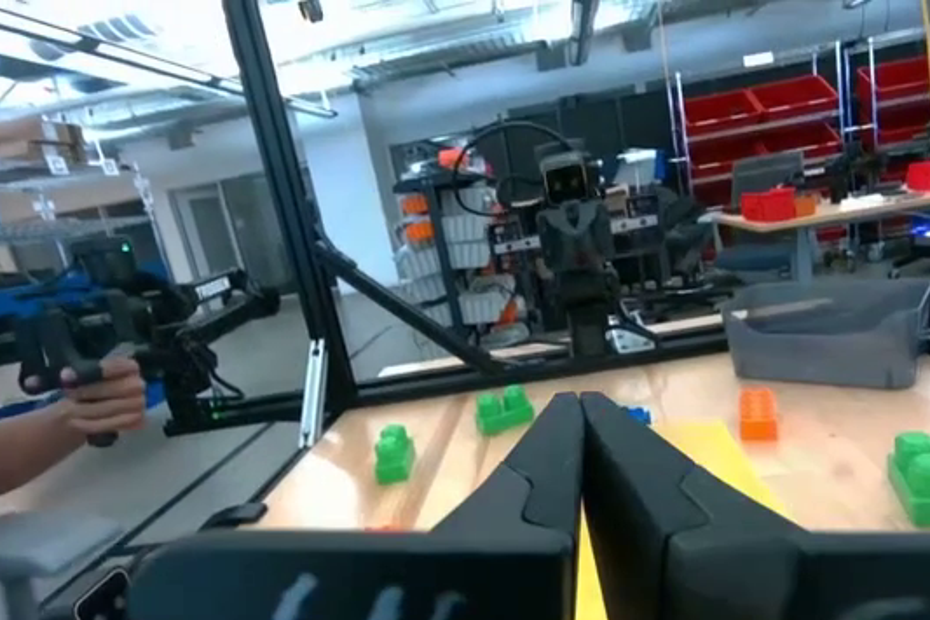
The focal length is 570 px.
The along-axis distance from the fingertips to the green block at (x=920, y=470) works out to 209 millimeters.
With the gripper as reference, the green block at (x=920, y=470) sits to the right.
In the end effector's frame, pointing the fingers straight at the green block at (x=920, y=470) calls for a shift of 248 millimeters to the right and 164 millimeters down.
